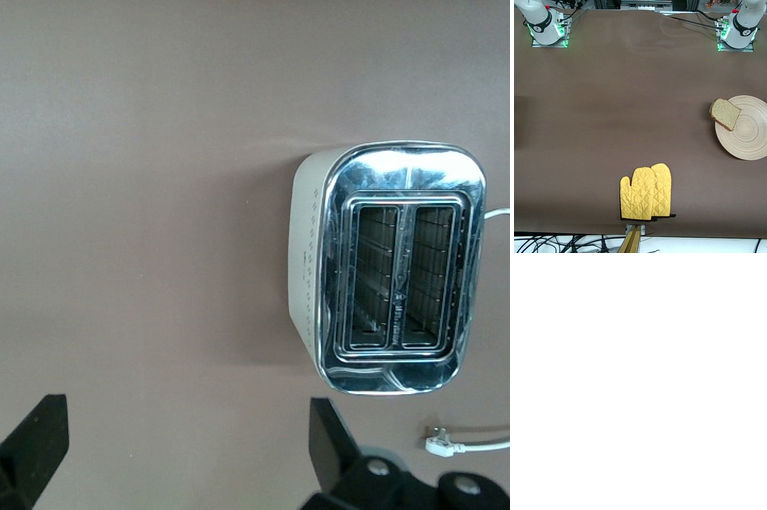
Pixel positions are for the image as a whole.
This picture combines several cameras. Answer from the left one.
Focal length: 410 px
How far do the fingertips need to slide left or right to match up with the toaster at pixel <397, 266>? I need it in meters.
0.181 m right
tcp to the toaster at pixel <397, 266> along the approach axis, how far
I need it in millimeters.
225 mm
